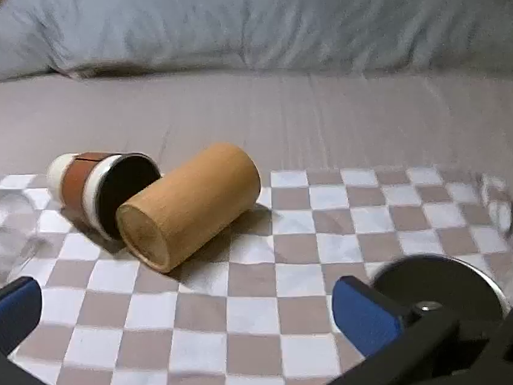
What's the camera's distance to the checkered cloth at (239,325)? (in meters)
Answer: That's 0.318 m.
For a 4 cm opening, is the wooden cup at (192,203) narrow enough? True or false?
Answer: false
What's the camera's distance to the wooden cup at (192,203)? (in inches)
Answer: Roughly 14.4 in.
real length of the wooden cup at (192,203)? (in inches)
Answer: Looks like 5.3 in.
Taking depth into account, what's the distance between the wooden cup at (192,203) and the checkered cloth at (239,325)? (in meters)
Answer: roughly 0.106 m
